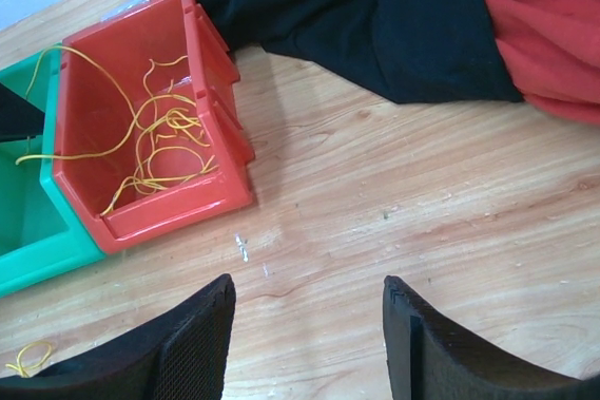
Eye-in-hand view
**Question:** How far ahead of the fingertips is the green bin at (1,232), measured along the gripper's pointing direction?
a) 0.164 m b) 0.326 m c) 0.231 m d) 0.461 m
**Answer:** a)

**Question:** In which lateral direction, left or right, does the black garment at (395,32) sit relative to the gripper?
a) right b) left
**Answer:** a)

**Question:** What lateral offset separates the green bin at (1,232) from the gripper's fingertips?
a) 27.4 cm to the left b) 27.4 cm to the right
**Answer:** a)

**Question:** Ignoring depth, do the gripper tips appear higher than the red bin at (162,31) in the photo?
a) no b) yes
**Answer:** a)

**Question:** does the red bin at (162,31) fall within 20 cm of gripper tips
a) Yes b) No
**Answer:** b)

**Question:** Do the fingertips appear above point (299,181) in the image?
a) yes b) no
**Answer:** b)

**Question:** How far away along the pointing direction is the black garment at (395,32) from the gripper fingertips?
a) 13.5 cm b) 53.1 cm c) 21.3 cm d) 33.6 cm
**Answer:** c)

